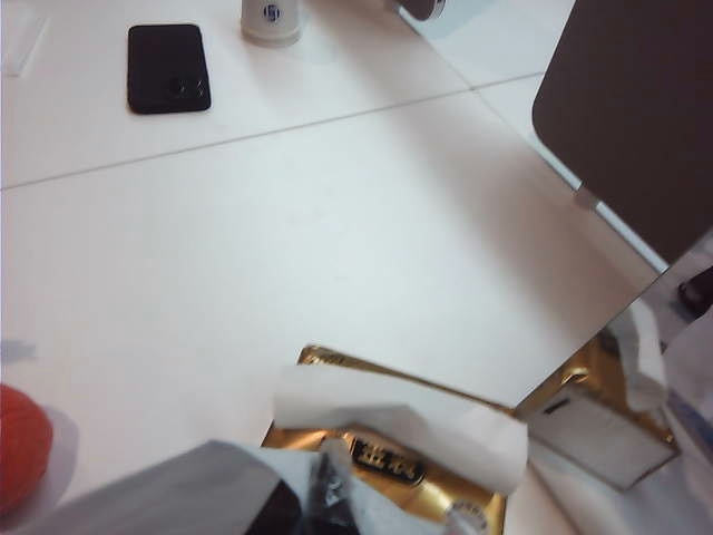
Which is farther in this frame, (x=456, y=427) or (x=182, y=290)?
(x=182, y=290)

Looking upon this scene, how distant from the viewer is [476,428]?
0.805 feet

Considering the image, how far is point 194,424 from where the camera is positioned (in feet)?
1.077

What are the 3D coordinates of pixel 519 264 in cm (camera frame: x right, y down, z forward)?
(13.6, -0.1, 44.0)

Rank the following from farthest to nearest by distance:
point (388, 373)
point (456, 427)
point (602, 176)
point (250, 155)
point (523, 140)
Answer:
point (523, 140) > point (250, 155) > point (602, 176) > point (388, 373) > point (456, 427)

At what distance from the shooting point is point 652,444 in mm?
275

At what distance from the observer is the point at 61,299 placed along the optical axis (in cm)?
37.4

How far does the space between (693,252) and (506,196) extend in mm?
257

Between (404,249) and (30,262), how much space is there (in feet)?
0.969

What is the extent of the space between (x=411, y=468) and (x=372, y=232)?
23.0 cm

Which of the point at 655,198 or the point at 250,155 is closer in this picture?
the point at 655,198

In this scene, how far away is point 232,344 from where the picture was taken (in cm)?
36.5

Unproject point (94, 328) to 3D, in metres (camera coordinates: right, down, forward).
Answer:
(-0.191, 0.044, 0.362)

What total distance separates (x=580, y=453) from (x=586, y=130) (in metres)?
0.282

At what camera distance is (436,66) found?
0.620 meters

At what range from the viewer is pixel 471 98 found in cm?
58.6

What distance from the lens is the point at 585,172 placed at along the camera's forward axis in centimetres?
46.7

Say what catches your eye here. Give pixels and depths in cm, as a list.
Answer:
- black phone (166, 67): 54.1 cm
- box (447, 490): 25.6 cm
- tissue (401, 422): 24.3 cm
- white cup (270, 19): 58.3 cm
